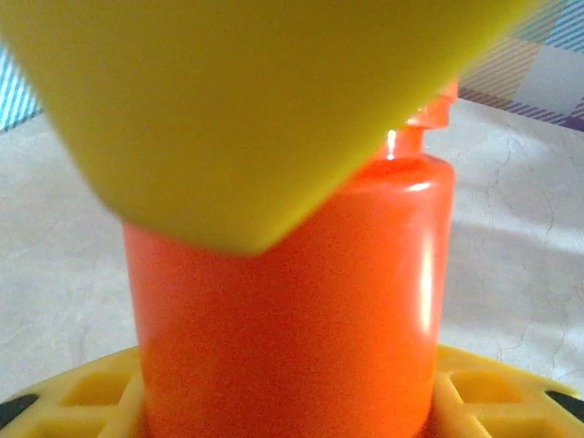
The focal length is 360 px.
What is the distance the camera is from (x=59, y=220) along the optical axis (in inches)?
12.85

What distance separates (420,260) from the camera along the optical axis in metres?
0.051

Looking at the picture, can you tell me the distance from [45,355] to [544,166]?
548mm

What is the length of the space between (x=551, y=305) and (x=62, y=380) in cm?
36.0

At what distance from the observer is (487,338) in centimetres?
27.7

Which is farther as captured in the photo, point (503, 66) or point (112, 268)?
point (503, 66)

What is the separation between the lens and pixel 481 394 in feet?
0.216

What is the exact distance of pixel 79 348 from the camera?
251 millimetres

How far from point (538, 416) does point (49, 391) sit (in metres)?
0.080

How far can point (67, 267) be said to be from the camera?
0.294 meters

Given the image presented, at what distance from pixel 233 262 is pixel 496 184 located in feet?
1.447

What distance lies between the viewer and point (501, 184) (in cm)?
40.9

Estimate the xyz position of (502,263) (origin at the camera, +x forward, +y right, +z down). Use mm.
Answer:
(330, 200, 40)

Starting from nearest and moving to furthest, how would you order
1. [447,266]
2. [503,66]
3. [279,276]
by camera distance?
1. [279,276]
2. [447,266]
3. [503,66]

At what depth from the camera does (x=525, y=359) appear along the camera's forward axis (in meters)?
0.268

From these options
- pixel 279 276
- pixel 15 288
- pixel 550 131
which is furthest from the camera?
pixel 550 131

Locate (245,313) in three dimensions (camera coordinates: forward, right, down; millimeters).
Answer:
(48, -6, 12)

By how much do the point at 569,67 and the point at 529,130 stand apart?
12.7 cm

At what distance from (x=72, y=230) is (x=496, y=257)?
391 mm

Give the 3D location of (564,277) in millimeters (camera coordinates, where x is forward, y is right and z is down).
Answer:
(323, 253, 53)

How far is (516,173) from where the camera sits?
0.425 metres

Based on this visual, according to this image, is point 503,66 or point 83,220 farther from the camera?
point 503,66

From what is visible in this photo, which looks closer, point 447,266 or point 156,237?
point 156,237
